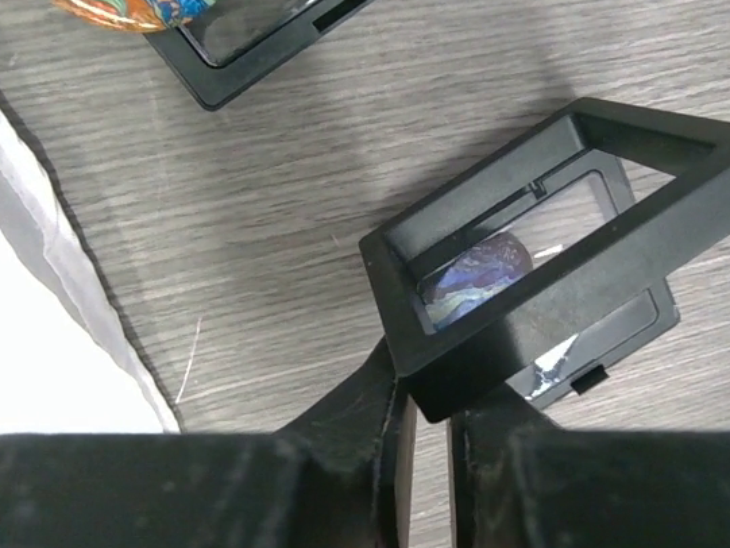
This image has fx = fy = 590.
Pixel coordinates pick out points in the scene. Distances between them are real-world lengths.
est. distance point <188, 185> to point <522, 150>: 0.080 meters
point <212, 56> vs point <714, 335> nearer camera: point <212, 56>
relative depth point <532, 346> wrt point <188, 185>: -0.053 meters
